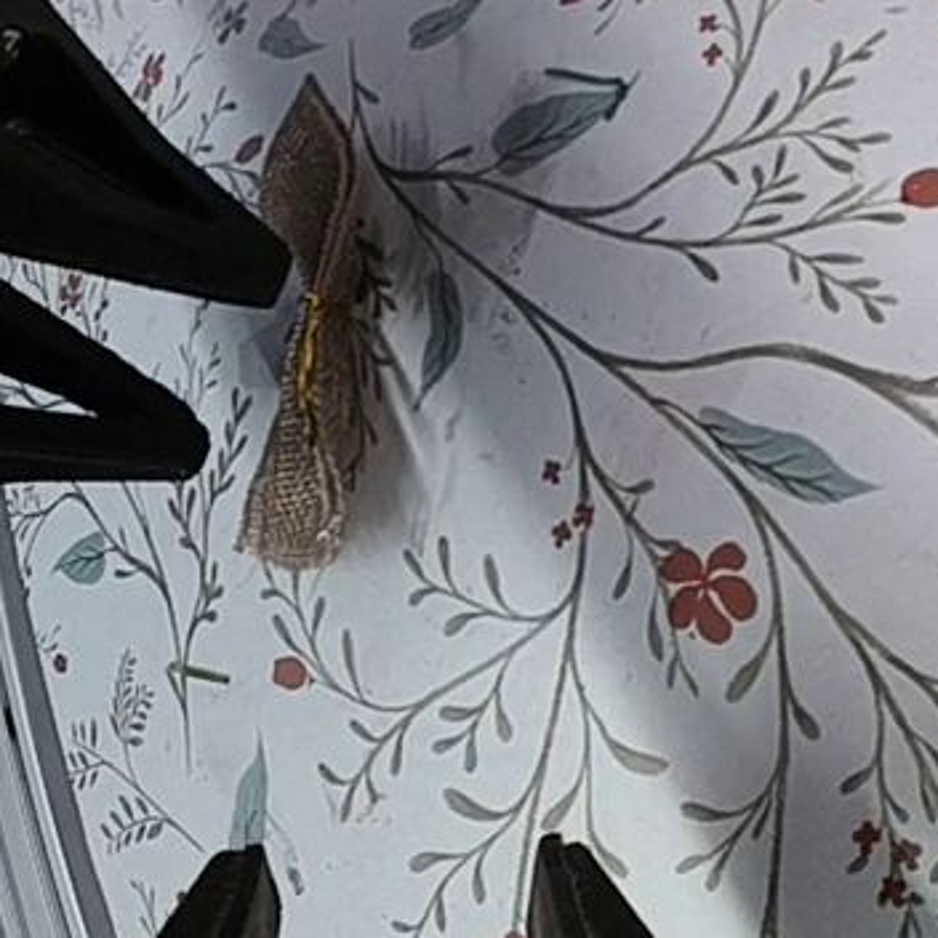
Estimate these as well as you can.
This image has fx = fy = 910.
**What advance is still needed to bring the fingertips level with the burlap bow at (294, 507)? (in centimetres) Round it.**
About 9 centimetres, forward only.

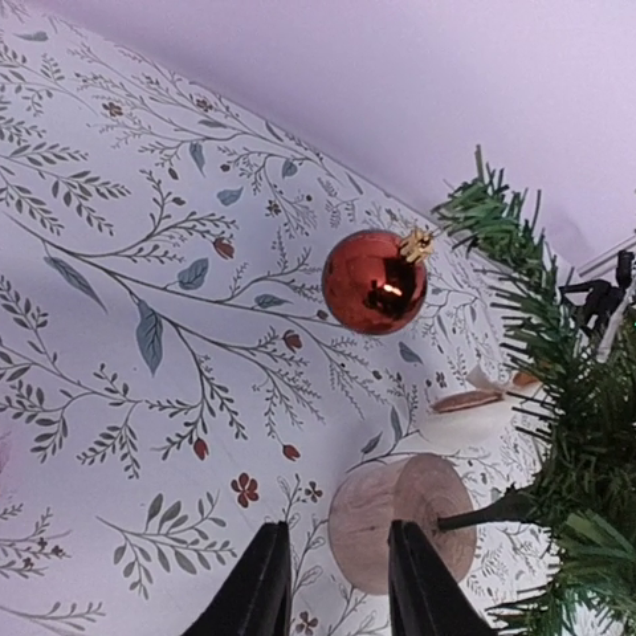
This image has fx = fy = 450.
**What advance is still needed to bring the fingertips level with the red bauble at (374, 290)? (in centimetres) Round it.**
About 10 centimetres, forward only.

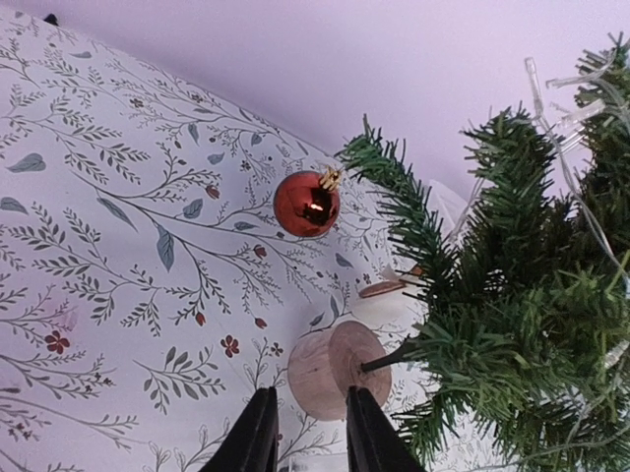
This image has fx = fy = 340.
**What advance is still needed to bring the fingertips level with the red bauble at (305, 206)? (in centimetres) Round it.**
About 14 centimetres, forward only.

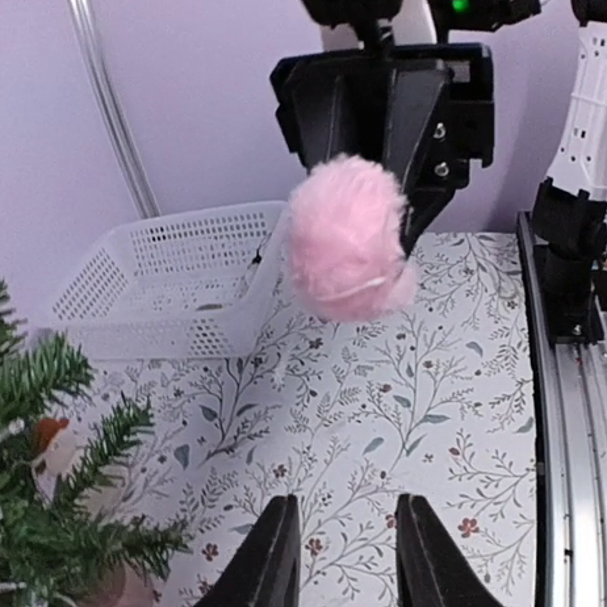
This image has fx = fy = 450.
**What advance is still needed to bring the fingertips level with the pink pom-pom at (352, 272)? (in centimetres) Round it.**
About 6 centimetres, forward only.

